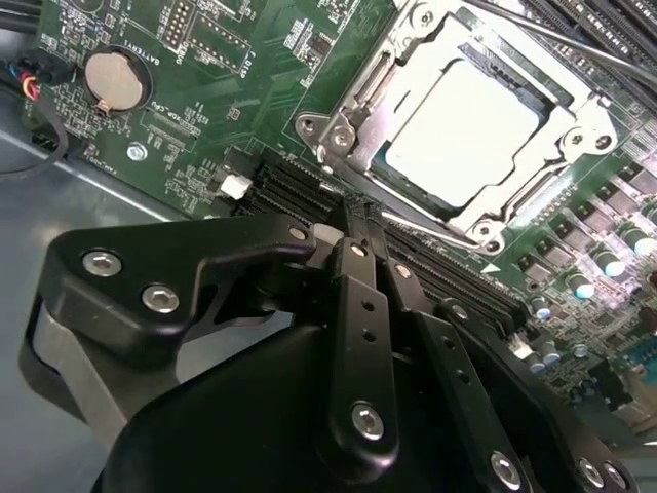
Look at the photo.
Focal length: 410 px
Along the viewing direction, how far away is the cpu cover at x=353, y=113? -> Approximately 144 millimetres
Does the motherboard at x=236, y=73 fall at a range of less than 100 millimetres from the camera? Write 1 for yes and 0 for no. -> 0
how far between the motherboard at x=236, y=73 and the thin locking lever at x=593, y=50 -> Approximately 120 millimetres
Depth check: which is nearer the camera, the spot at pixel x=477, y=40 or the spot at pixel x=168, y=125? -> The spot at pixel x=477, y=40
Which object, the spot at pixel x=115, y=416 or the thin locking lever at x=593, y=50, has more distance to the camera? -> The thin locking lever at x=593, y=50
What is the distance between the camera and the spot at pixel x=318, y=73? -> Approximately 142 millimetres
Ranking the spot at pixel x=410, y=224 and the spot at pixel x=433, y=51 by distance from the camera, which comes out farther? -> The spot at pixel x=410, y=224
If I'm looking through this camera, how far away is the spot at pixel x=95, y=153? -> Approximately 163 millimetres
